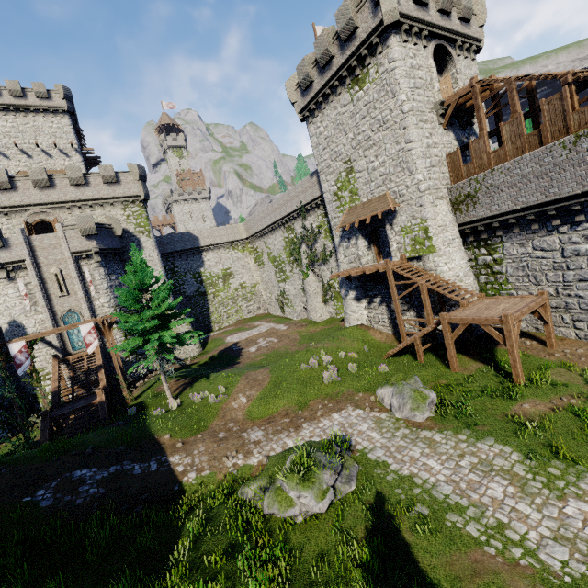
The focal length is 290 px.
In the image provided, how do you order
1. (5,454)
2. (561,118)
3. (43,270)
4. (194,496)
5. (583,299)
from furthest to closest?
(43,270)
(5,454)
(583,299)
(561,118)
(194,496)

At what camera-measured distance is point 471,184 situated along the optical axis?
18031 mm

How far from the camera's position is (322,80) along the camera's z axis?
22703 millimetres

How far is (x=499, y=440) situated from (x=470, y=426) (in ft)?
3.23

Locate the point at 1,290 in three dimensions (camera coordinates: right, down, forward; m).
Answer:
(-26.03, -0.29, 26.16)

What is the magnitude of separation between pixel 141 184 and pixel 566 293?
39.1 metres

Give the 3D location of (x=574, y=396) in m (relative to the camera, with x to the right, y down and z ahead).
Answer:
(11.25, 4.11, 11.79)

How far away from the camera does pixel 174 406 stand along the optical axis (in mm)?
19312

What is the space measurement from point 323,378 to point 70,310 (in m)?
25.3

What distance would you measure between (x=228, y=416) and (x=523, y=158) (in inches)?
833

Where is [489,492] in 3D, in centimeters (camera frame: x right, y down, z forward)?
(581, 592, 875)

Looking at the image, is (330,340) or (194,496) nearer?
(194,496)

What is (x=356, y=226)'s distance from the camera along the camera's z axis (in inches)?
907

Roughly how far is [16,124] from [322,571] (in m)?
55.0

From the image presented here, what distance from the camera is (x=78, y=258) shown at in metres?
28.5

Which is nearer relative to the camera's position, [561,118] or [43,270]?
[561,118]

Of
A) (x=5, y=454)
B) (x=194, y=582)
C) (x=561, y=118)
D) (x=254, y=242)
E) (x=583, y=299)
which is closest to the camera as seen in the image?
(x=194, y=582)

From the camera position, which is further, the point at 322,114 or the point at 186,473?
the point at 322,114

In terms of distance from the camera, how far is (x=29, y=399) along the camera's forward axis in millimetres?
27328

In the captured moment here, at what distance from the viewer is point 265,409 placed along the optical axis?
17297 mm

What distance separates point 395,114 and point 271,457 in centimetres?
2102

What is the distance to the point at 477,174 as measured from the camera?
18.2 metres

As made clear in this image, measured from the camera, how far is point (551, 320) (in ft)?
49.0
